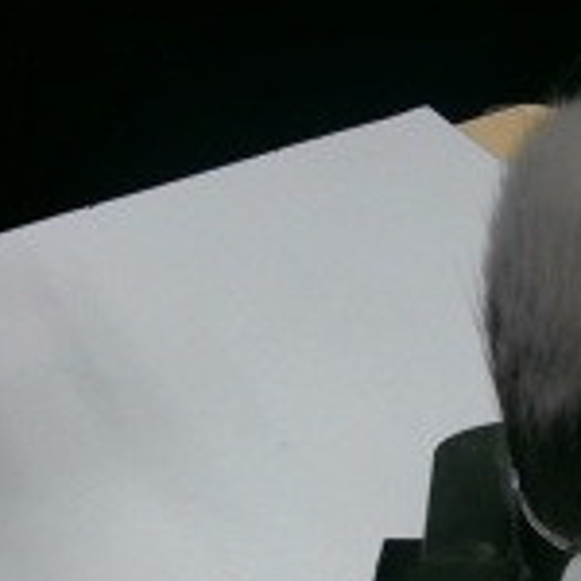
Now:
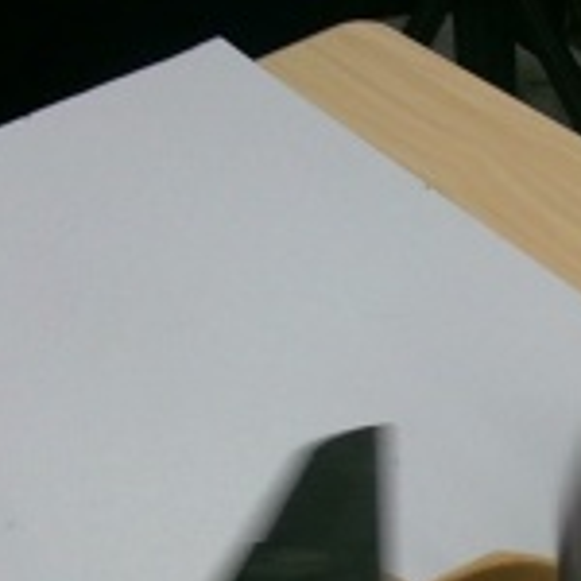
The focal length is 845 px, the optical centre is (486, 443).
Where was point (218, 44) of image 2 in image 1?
[425, 111]
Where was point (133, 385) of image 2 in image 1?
[373, 357]
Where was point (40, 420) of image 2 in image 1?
[301, 375]
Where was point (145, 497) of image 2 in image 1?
[386, 437]
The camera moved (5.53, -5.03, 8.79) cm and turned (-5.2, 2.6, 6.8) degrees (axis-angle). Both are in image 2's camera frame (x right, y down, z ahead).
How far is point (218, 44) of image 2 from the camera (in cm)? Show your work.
Same point in image 1: (425, 111)
Lens distortion: small
Corrected for the turn = (425, 111) rotated by (5.2, -2.6, -6.8) degrees = (338, 29)
Shift in x = 338 - 218 = 120 px
Pixels from centre = 338 - 486 = -148 px
Depth = (focal length * move right - pixels from centre * move ahead) / shift = (845 * 5.53 - (-148) * 8.79) / 120 = (4672.85 - (-1300.92)) / 120 = 5973.77 / 120 = 49.8 cm
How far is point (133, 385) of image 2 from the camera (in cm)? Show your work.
Same point in image 1: (373, 357)
Lens distortion: small
Corrected for the turn = (373, 357) rotated by (5.2, -2.6, -6.8) degrees = (318, 294)
Shift in x = 318 - 133 = 185 px
Pixels from centre = 318 - 486 = -168 px
Depth = (focal length * move right - pixels from centre * move ahead) / shift = (845 * 5.53 - (-168) * 8.79) / 185 = (4672.85 - (-1476.72)) / 185 = 6149.57 / 185 = 33.2 cm
